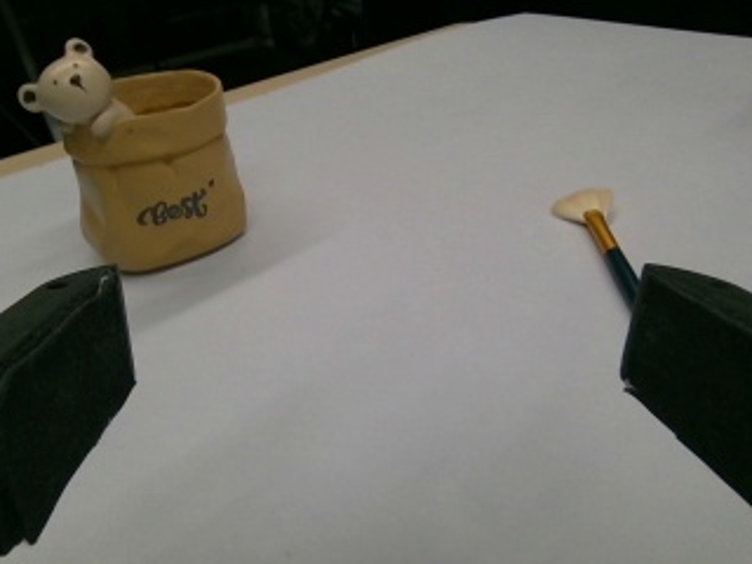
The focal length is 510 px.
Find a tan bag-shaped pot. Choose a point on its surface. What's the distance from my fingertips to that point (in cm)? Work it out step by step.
Where the fingertips would meet: pixel (387, 311), depth ~ 11.2 cm
Tan bag-shaped pot: pixel (158, 170), depth ~ 22.5 cm
Forward = object depth - fingertip depth = 22.5 - 11.2 = 11.3 cm
Right of the fingertips ~ -9.0 cm
Down from the fingertips ~ -5.6 cm
Distance = sqrt(forward**2 + right**2 + down**2) = sqrt(11.3**2 + (-9.0)**2 + (-5.6)**2) = 15.5 cm
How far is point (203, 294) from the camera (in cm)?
22.8
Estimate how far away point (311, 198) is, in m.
0.294
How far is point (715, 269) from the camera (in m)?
0.220
